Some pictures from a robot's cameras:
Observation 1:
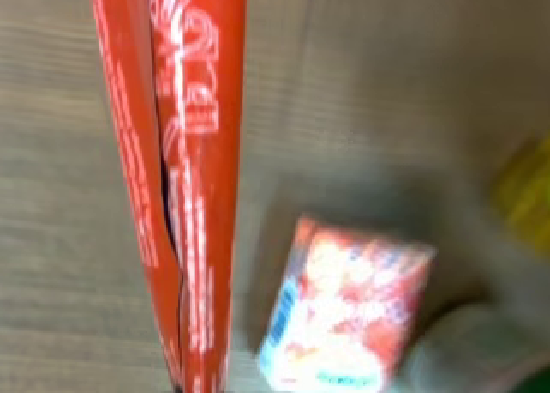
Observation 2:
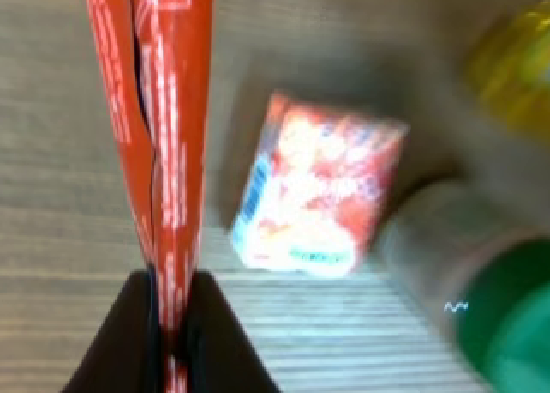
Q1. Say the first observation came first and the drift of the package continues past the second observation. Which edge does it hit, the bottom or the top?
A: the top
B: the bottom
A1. A

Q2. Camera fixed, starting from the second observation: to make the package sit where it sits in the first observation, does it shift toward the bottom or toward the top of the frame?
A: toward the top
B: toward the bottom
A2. B

